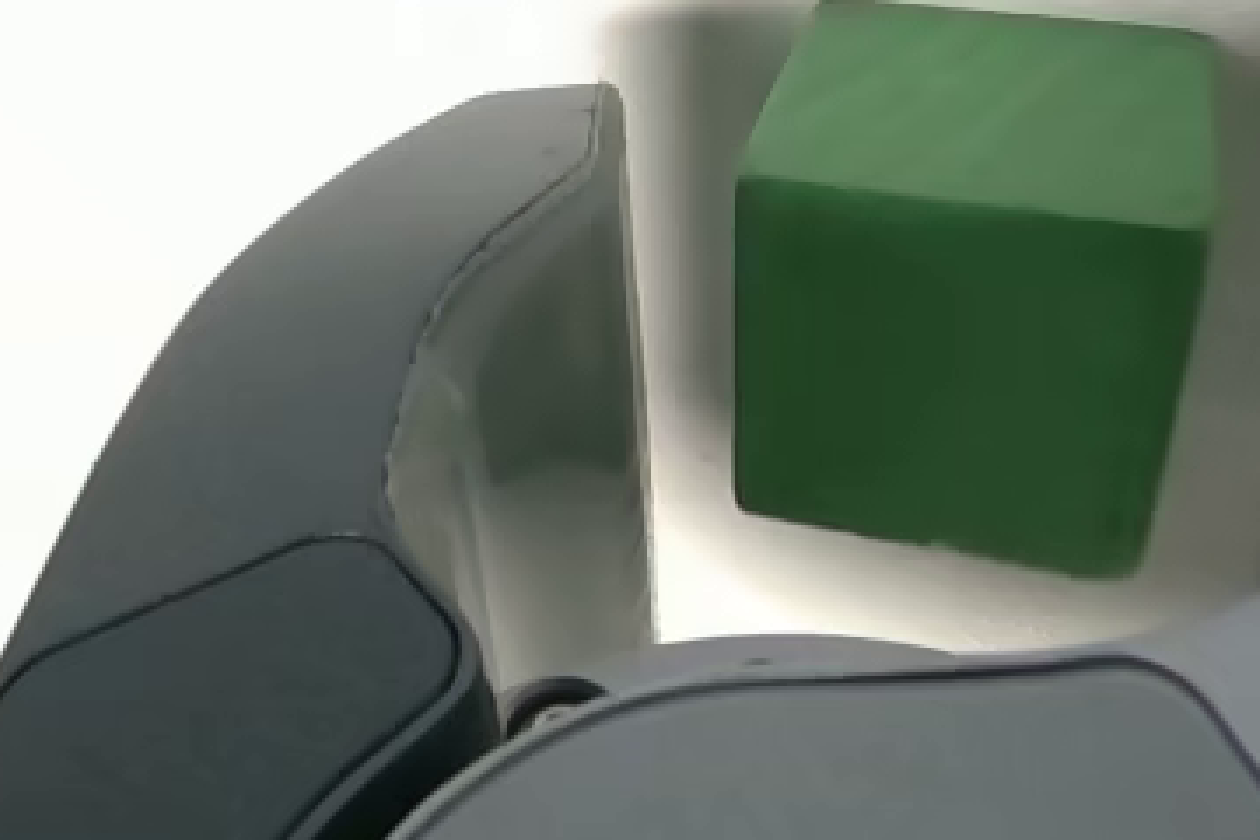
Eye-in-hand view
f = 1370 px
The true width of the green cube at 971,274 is 3.9 cm.
